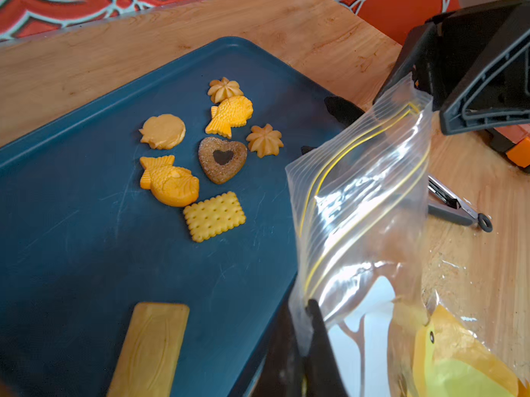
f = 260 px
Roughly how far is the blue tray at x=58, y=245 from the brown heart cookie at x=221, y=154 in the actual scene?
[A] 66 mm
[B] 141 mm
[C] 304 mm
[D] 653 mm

B

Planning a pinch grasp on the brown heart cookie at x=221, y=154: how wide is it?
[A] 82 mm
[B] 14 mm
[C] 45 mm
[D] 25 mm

C

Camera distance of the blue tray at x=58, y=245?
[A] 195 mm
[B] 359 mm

A

